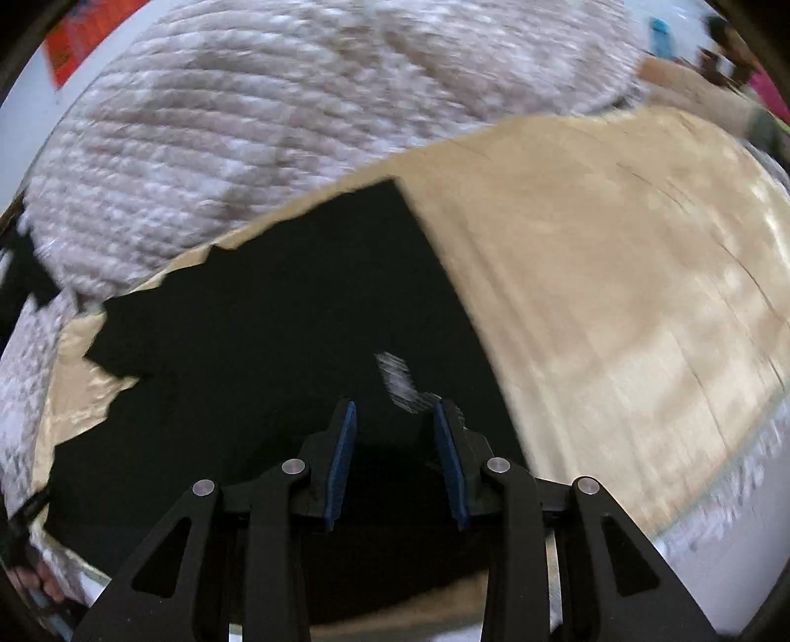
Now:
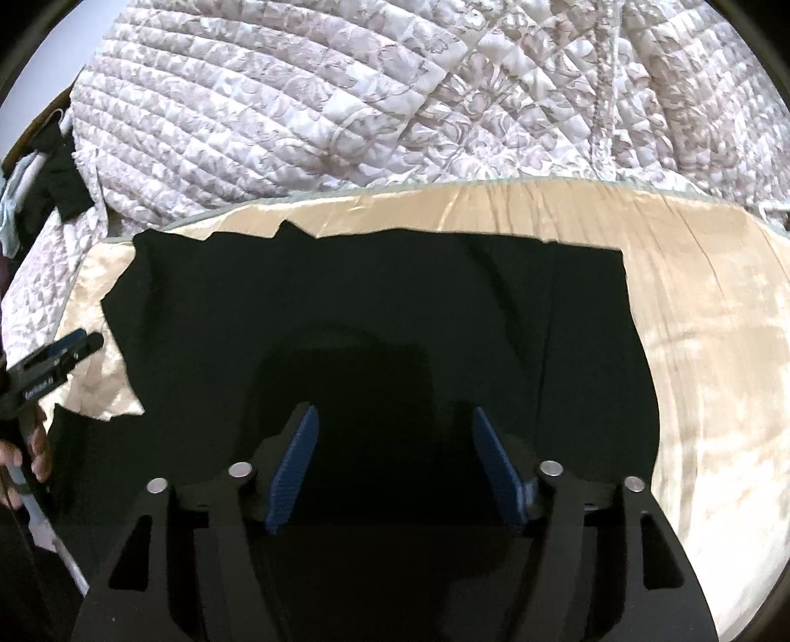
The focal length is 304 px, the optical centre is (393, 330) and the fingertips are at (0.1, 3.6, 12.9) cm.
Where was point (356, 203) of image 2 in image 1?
[252, 226]
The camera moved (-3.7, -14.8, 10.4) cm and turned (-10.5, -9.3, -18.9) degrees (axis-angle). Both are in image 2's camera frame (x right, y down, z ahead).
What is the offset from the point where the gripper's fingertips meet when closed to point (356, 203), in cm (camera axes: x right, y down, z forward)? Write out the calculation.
In image 1: (252, 226)
Lens distortion: too large to triangulate
Estimated depth ~ 26.7 cm
Right of the camera ~ -3.5 cm
Down from the camera ~ -12.0 cm
Offset = (right, down, depth) - fingertips = (-3.5, -12.0, 26.7) - (0.1, 3.6, 12.9) = (-3.6, -15.6, 13.8) cm
Would the fingertips close on that exact spot? no
